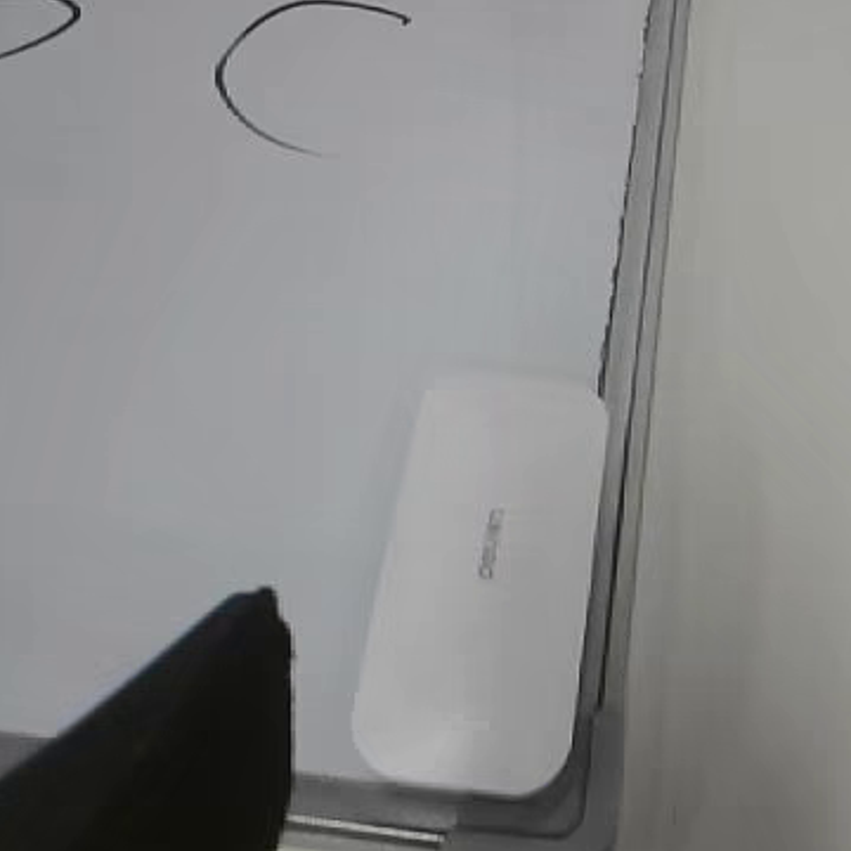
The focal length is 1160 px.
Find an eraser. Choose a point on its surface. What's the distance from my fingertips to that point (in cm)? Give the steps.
Where the fingertips would meet: at (580, 666), depth ≈ 12.1 cm
Eraser: at (485, 587), depth ≈ 35.3 cm
Forward = object depth - fingertip depth = 35.3 - 12.1 = 23.2 cm
Right of the fingertips ≈ -3.1 cm
Down from the fingertips ≈ 2.5 cm
Distance = √(forward² + right² + down²) = √(23.2² + (-3.1)² + 2.5²) = 23.5 cm
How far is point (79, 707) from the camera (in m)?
0.346
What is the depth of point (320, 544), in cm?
37.6
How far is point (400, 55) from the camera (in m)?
0.495
